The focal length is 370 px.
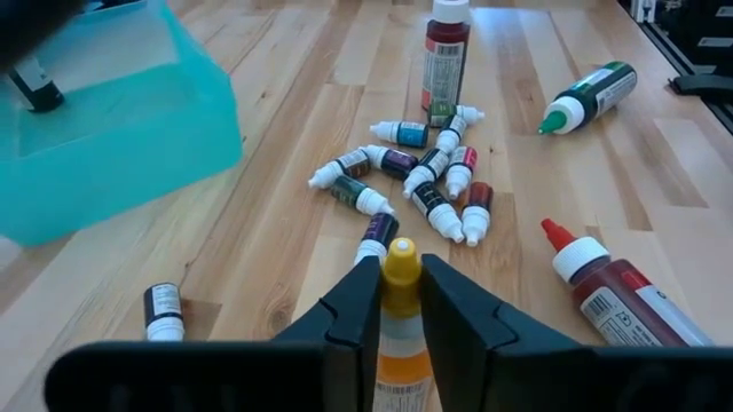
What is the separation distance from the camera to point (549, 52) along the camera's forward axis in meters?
0.423

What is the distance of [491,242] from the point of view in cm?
24.3

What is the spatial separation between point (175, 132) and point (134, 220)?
0.238ft

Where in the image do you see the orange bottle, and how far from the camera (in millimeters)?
[400,333], 102 millimeters

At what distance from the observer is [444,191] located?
0.888 ft

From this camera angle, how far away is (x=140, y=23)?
40.7 cm

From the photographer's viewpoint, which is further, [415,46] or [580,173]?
[415,46]

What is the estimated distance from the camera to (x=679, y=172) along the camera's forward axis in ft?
0.917

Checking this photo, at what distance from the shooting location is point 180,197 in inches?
11.18

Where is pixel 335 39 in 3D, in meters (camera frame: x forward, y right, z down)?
(0.468, -0.043, -0.216)

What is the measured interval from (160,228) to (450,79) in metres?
0.256

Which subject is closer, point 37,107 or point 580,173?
point 580,173

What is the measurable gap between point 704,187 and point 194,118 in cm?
37.1

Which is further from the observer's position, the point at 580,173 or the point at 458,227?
the point at 580,173

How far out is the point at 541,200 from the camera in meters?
0.266

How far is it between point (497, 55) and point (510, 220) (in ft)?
0.830

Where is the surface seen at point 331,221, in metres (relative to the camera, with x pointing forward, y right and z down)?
(0.261, -0.026, 0.008)

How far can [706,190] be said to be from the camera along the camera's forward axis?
0.871 feet
